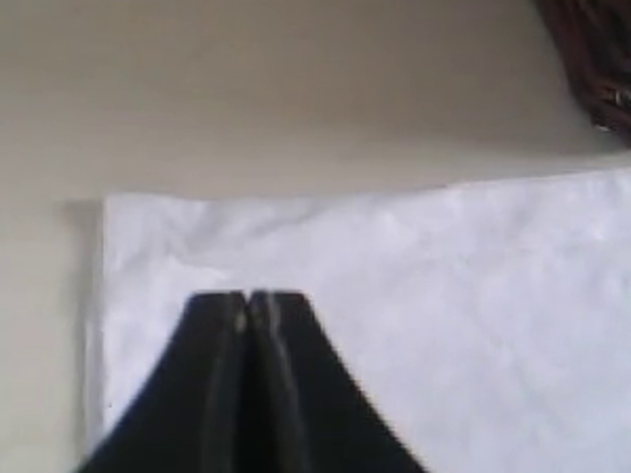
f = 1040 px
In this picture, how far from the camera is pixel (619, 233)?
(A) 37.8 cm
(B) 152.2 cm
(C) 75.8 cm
A
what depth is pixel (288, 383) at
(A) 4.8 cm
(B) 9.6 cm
B
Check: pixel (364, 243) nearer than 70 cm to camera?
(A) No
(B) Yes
B
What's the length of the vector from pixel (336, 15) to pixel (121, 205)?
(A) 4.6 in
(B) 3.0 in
A
